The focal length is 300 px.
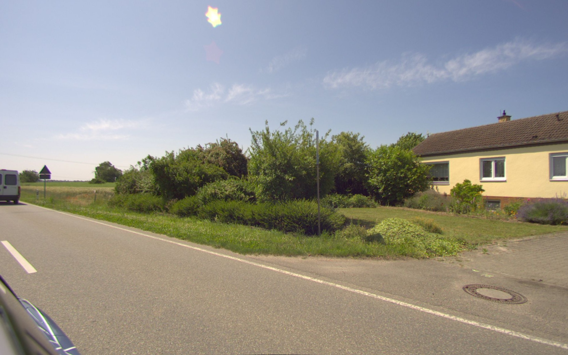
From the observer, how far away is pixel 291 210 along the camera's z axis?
844 centimetres

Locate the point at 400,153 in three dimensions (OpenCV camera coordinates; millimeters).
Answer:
(7949, -1442, 19361)

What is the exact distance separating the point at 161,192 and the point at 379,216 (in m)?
10.9

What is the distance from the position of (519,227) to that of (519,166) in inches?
337

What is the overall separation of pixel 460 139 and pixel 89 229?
22764 mm

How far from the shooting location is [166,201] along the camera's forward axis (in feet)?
45.9

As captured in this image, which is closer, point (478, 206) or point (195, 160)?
point (478, 206)

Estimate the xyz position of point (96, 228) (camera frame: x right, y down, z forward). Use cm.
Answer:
(-627, 173, 1009)

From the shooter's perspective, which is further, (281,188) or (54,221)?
(54,221)

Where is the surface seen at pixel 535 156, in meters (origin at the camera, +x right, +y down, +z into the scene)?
(13.58, -1.04, 15.69)

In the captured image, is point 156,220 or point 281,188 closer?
point 281,188

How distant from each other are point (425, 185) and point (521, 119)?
7.28m

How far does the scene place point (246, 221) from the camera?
31.5 feet

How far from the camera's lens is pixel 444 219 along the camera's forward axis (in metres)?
12.2

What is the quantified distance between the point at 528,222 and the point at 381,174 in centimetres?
946

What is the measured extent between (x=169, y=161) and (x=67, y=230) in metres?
5.74

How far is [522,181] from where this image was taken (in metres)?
16.2

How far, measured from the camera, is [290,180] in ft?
29.8

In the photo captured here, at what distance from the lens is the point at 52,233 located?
892 centimetres

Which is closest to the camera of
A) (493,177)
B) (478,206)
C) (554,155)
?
(478,206)

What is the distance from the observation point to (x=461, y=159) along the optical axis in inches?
760

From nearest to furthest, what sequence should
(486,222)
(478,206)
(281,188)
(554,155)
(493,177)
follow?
(281,188), (486,222), (478,206), (554,155), (493,177)

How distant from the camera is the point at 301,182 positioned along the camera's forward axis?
10059 mm
